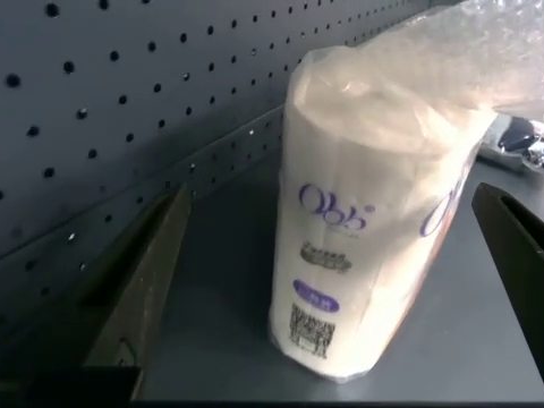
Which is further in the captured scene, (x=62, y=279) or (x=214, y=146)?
(x=214, y=146)

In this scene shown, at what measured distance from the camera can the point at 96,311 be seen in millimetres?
80

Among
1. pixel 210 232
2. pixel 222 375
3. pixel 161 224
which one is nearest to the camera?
pixel 161 224

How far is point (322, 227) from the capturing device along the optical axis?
0.145 meters

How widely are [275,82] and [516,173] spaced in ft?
0.946

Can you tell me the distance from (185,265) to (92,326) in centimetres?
20.3

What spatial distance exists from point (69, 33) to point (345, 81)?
144mm

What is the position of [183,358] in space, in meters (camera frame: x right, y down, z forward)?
(-0.052, 0.092, 0.223)

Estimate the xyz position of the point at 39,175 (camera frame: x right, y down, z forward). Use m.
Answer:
(-0.119, -0.015, 0.203)

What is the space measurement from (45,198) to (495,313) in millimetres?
295

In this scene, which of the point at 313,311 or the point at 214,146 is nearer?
the point at 313,311

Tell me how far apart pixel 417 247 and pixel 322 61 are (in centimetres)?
8.2

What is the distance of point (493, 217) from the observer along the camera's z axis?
109 millimetres

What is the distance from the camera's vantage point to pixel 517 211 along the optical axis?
0.104 m

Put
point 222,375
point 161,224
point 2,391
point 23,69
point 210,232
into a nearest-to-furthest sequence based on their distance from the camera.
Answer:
point 2,391
point 161,224
point 23,69
point 222,375
point 210,232

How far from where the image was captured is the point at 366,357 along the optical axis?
0.657 feet

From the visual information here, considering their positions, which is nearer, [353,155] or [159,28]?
[353,155]

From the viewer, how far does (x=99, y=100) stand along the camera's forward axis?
0.215 m

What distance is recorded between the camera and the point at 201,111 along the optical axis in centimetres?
28.5

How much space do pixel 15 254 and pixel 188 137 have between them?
13.2 cm

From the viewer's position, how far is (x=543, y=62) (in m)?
0.116

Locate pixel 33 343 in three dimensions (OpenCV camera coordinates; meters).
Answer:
(-0.044, 0.026, 0.073)

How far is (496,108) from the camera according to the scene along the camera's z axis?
13.8 cm
